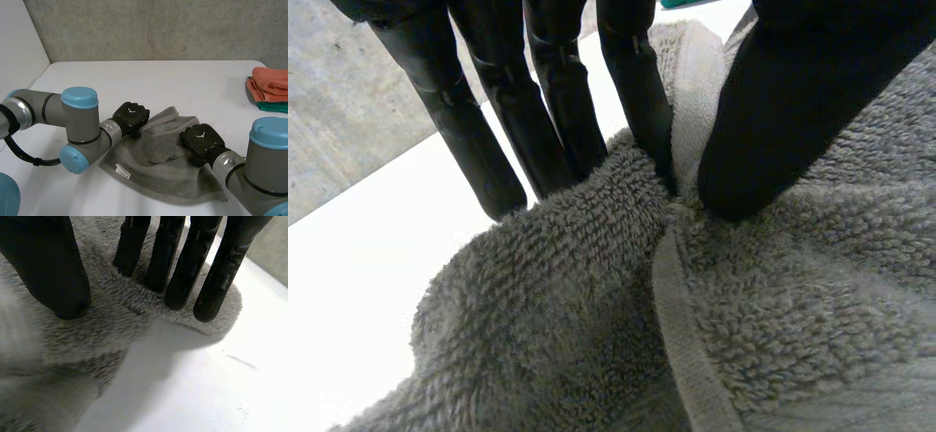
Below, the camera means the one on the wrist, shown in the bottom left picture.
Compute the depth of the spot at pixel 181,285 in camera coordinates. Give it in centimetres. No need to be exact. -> 13 cm
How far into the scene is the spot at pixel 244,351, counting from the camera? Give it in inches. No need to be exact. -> 9 in
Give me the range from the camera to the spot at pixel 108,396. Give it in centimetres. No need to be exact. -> 13 cm
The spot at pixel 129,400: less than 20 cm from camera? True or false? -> True
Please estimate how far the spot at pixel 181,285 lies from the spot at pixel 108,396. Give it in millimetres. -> 82 mm
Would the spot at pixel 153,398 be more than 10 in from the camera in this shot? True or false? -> False
